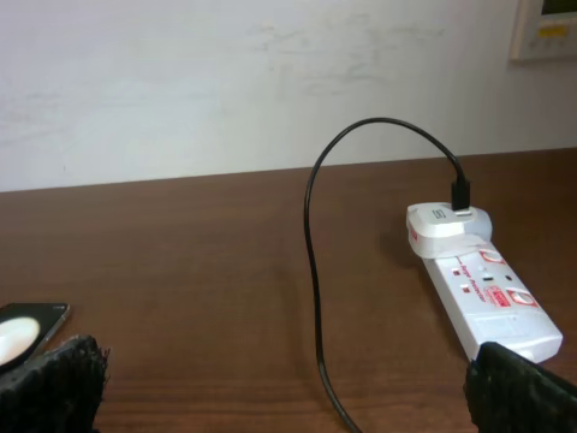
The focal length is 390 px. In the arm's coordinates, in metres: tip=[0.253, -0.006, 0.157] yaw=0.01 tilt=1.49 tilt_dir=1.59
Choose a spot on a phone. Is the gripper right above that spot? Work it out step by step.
Phone: pixel (13, 334)
Where the gripper would land: below the picture
Error right in the picture ~ -0.261 m
Error up in the picture ~ 0.178 m
Picture right, in the arm's axes = (cos(yaw), sin(yaw)) = (cos(0.01), sin(0.01)) = (1.000, 0.010)
Picture up, in the arm's axes = (-sin(yaw), cos(yaw)) = (-0.010, 1.000)
Move = error right * picture right + error up * picture up = -0.261 * (1.000, 0.010) + 0.178 * (-0.010, 1.000) = (-0.263, 0.175) m
Goal = tip + move = (0.253, -0.006) + (-0.263, 0.175) = (-0.010, 0.169) m
Length of the move = sqrt((-0.263)**2 + 0.175**2) = 0.316 m
Lined up (within 0.02 m)? 0.316 >= 0.02, so no
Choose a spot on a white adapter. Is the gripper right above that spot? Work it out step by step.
White adapter: pixel (494, 312)
Where the gripper would land: below the picture
Error right in the picture ~ 0.142 m
Error up in the picture ~ 0.157 m
Picture right, in the arm's axes = (cos(yaw), sin(yaw)) = (cos(0.01), sin(0.01)) = (1.000, 0.010)
Picture up, in the arm's axes = (-sin(yaw), cos(yaw)) = (-0.010, 1.000)
Move = error right * picture right + error up * picture up = 0.142 * (1.000, 0.010) + 0.157 * (-0.010, 1.000) = (0.140, 0.158) m
Goal = tip + move = (0.253, -0.006) + (0.140, 0.158) = (0.393, 0.152) m
Length of the move = sqrt(0.140**2 + 0.158**2) = 0.211 m
Lined up (within 0.02 m)? 0.211 >= 0.02, so no
